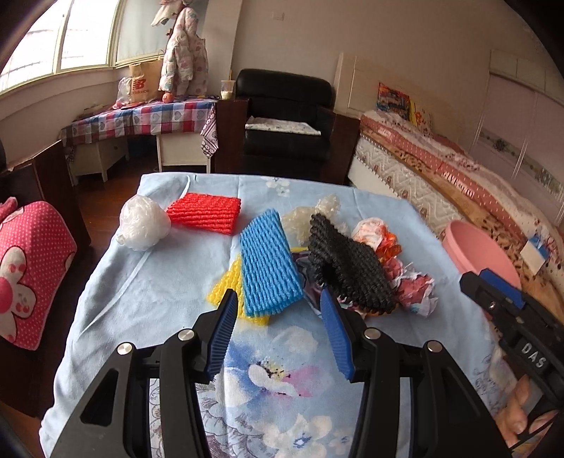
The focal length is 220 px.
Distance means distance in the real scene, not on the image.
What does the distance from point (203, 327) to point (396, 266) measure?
0.227 m

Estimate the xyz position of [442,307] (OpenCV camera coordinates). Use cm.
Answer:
(21.6, 9.0, 22.1)

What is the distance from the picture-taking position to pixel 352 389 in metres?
0.145

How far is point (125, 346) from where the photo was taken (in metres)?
0.061

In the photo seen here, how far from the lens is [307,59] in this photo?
4.679ft

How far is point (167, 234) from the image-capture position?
9.97 inches

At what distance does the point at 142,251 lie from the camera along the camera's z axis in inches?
8.80

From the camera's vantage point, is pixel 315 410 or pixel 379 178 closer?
pixel 315 410

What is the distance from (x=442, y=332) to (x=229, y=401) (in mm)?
243

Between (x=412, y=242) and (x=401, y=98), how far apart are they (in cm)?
201.4

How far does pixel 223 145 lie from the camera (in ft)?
4.045

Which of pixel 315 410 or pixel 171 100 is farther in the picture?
pixel 171 100

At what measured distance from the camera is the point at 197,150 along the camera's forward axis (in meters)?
1.290

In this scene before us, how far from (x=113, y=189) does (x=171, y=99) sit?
2.436ft

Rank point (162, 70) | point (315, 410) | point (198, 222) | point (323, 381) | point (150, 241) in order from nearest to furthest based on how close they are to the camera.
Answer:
point (315, 410)
point (323, 381)
point (150, 241)
point (198, 222)
point (162, 70)

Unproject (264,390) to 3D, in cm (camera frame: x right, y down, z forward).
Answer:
(-1.2, 11.8, 14.0)

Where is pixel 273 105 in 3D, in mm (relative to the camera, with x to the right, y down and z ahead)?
(-61, -1054, 1483)

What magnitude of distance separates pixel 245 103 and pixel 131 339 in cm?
128.6

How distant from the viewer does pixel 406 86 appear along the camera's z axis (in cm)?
148.0

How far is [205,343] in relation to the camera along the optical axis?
7.2cm

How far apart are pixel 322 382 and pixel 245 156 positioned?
133.6cm

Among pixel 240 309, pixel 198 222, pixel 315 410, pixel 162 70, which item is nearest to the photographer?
pixel 315 410

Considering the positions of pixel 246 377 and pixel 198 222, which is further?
pixel 198 222
